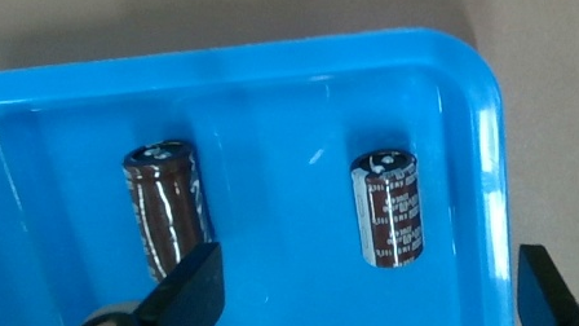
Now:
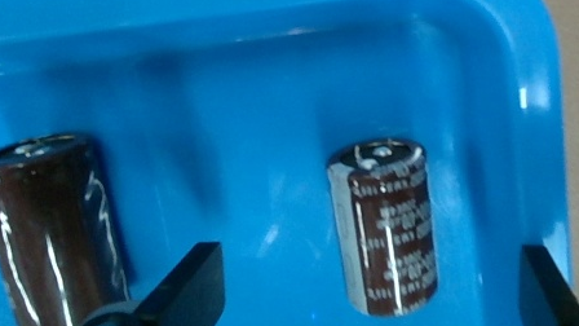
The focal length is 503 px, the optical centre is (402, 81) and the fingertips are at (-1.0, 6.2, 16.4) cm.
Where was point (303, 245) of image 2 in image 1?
[332, 218]
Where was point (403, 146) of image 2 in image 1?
[402, 156]
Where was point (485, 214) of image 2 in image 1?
[456, 203]
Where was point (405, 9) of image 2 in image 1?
[402, 71]
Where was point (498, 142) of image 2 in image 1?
[463, 158]
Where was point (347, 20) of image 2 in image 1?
[362, 75]
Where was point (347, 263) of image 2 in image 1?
[362, 232]
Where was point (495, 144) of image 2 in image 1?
[462, 159]
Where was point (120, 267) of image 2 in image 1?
[207, 231]
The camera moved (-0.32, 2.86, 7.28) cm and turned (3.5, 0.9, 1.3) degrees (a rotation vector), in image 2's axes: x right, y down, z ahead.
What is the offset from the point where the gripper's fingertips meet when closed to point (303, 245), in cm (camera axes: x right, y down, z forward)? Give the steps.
Same point in image 1: (332, 218)
Lens distortion: small
With the camera's turn undone = (332, 218) rotated by (-3.5, -0.9, -1.3) degrees = (326, 254)
Shift in x = 326 - 303 = 23 px
Pixels from centre = 326 - 402 = -76 px
Depth = (focal length · move right - pixels from centre · move ahead) / shift = (503 · (-0.32) - (-76) · 7.28) / 23 = (-160.96 - (-553.28)) / 23 = 392.32 / 23 = 17.1 cm
Right of the camera = (x - centre x) · depth / focal length = (303 - 402) · 17.1 / 503 = -3.4 cm
Down from the camera = (y - centre y) · depth / focal length = (245 - 81) · 17.1 / 503 = 5.6 cm
From the fingertips = (right, down, depth) - fingertips = (-3.4, 5.6, 17.1) - (-1.0, 6.2, 16.4) = (-2.4, -0.6, 0.7) cm
Between the fingers? maybe
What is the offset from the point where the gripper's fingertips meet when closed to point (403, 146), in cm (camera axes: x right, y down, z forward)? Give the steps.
Same point in image 1: (402, 156)
Lens distortion: small
With the camera's turn undone = (402, 156) rotated by (-3.5, -0.9, -1.3) degrees = (396, 188)
Shift in y = 188 - 146 = 42 px
Pixels from centre = 188 - 81 = 107 px
Depth = (focal length · move down - pixels from centre · move ahead) / shift = (503 · 2.86 - 107 · 7.28) / 42 = (1438.58 - 778.96) / 42 = 659.62 / 42 = 15.7 cm
Right of the camera = (x - centre x) · depth / focal length = (403 - 402) · 15.7 / 503 = 0.0 cm
Down from the camera = (y - centre y) · depth / focal length = (146 - 81) · 15.7 / 503 = 2.0 cm
From the fingertips = (right, down, depth) - fingertips = (0.0, 2.0, 15.7) - (-1.0, 6.2, 16.4) = (1.0, -4.2, -0.7) cm
Between the fingers? no
